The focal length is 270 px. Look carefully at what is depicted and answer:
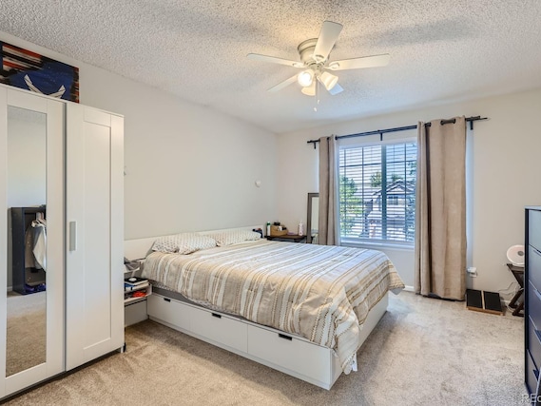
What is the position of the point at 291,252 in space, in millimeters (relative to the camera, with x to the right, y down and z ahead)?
(241, 561, 3103)

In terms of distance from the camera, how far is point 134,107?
9.97ft

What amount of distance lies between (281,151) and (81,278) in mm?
3789

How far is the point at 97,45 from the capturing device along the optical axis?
7.67 feet

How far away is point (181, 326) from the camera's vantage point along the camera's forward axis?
2.70 meters

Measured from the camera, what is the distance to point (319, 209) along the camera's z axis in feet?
14.8

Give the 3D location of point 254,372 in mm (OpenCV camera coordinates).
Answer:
(-120, 1288, 2092)

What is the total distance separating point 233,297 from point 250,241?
1.71 metres

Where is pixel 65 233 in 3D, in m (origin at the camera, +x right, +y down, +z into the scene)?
(-1.51, 0.22, 2.07)

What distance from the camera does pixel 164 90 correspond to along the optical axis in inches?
130

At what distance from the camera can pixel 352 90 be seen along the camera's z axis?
3.21 meters

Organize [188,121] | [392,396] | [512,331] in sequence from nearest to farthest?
[392,396], [512,331], [188,121]

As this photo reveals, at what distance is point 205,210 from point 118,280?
1.60m

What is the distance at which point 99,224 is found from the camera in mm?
2244

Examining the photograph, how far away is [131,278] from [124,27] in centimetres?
224

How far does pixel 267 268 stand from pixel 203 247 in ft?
3.82

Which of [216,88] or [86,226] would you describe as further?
[216,88]

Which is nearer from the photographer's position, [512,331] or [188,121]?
[512,331]

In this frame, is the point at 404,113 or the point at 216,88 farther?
the point at 404,113

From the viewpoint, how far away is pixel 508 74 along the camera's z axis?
109 inches

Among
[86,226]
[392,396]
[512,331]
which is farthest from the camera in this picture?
[512,331]

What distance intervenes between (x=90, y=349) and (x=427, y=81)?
4.03 m

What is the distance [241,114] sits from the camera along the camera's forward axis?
4164 mm
